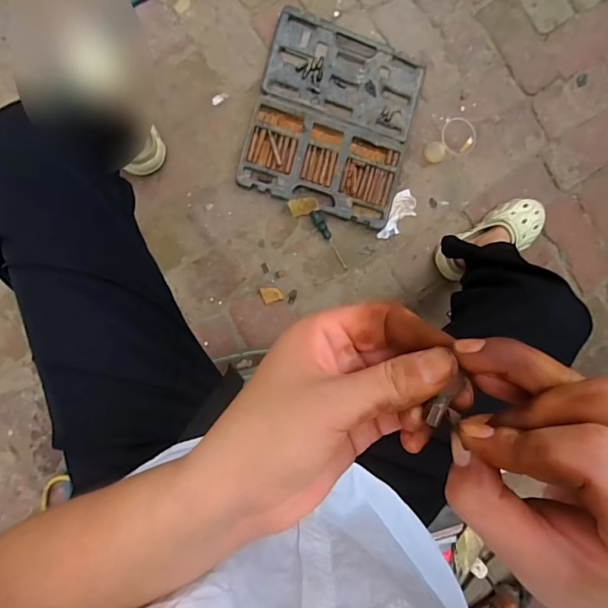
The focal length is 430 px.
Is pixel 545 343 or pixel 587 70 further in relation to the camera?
pixel 587 70

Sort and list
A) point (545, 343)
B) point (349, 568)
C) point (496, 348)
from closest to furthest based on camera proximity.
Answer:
point (496, 348) → point (349, 568) → point (545, 343)

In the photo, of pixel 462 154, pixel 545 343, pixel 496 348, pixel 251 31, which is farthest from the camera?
pixel 462 154

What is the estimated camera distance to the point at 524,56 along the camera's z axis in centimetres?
102.7

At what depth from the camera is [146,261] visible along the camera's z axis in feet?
1.586

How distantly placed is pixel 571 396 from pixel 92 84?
0.946m

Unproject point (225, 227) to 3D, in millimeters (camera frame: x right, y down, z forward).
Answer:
(-165, -161, 911)

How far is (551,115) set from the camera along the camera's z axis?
1.043 meters

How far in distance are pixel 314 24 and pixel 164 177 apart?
45.5 centimetres

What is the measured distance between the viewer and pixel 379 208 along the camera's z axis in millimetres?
942

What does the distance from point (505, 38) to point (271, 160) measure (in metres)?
0.639

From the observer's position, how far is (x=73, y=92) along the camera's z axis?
80.7cm

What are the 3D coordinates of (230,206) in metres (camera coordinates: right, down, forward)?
(-0.154, -0.206, 0.911)

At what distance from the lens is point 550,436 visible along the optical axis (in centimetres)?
14.6

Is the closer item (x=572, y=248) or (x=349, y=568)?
(x=349, y=568)

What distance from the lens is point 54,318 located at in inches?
17.67

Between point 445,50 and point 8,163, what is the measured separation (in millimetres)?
945

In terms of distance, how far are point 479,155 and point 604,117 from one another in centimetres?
34.9

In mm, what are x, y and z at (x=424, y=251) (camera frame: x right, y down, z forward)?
(275, -120, 987)

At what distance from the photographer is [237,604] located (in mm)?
226

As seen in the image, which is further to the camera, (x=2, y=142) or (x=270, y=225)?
(x=270, y=225)

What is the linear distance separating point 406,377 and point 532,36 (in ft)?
3.910

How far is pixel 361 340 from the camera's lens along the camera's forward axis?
207mm
